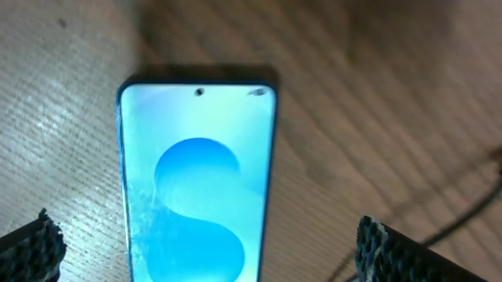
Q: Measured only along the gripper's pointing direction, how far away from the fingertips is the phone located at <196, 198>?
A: 5.9cm.
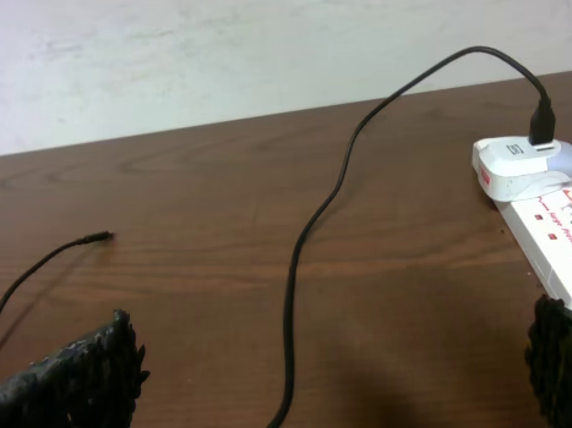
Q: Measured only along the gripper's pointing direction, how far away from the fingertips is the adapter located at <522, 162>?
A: 21.9cm.
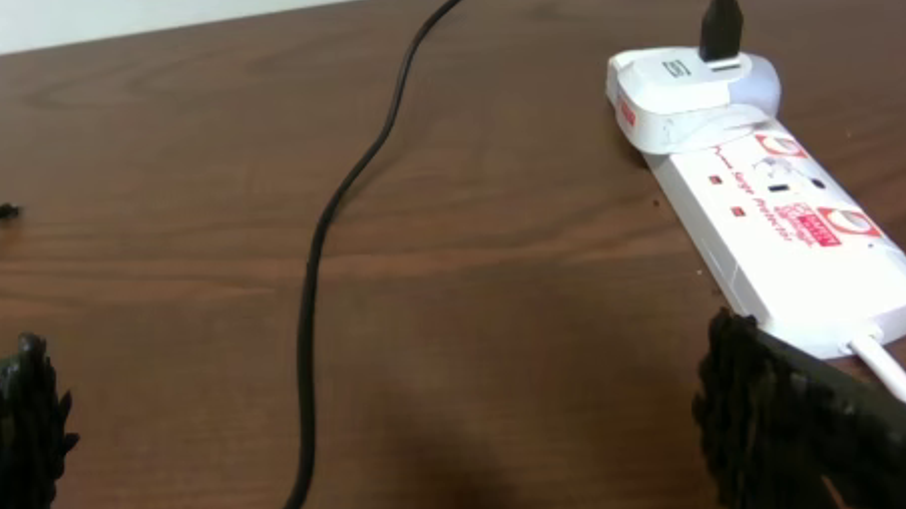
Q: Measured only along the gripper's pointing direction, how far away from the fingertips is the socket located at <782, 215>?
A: 16.6cm.
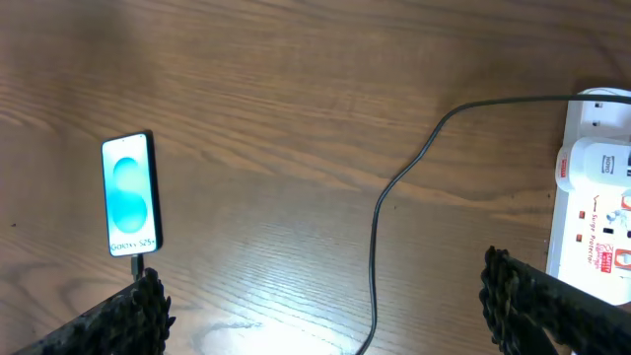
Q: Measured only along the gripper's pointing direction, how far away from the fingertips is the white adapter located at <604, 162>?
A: 18.3cm.
